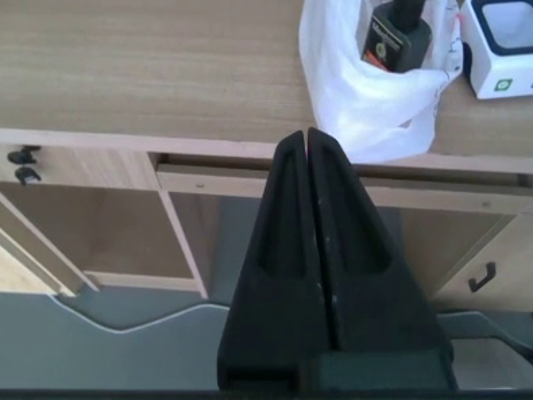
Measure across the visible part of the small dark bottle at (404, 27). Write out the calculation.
Real size ≈ 6.4 cm
Endpoints: (371, 19), (431, 34)
Size in the image = √((431 − 371)² + (34 − 19)²) = 62 px
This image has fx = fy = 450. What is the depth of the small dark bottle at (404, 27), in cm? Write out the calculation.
Depth = focal length × real size ÷ size in the image = 450 × 6.4 ÷ 62 = 46.5 cm
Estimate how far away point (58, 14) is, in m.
0.62
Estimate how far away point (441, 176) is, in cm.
59.6
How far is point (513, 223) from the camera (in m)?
0.66
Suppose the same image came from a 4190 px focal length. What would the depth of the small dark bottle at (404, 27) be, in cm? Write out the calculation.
Depth = focal length × real size ÷ size in the image = 4190 × 6.4 ÷ 62 = 432.5 cm
